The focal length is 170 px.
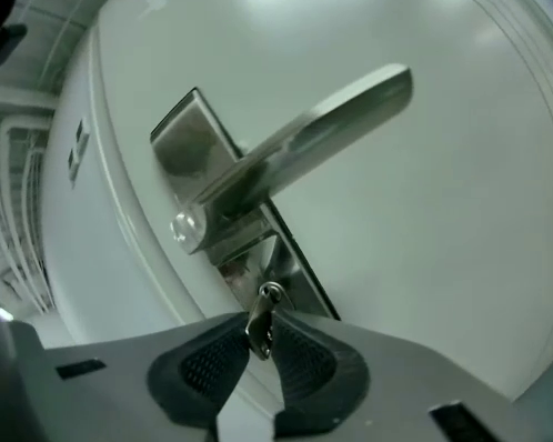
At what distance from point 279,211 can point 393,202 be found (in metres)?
0.091

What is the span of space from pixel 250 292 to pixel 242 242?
46 mm

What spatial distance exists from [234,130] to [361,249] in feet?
0.463

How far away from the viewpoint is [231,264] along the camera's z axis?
0.136 metres

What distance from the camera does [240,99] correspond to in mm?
126

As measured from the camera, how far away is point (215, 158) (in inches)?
5.08

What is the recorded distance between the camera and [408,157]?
0.112 metres

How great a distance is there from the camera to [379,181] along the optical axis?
0.120 metres

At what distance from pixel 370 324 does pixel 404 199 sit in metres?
0.113

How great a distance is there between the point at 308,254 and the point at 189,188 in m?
0.118

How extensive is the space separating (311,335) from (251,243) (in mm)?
80

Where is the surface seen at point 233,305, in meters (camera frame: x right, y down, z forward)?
(-0.039, 0.079, 0.142)

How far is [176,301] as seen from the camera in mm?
202

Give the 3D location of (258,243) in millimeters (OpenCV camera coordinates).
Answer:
(-14, 18, 130)

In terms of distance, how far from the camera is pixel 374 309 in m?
0.130

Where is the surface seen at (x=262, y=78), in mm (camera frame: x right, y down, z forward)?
(-9, -123, 122)

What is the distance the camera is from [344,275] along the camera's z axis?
0.133 metres

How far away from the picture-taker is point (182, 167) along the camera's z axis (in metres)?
0.136
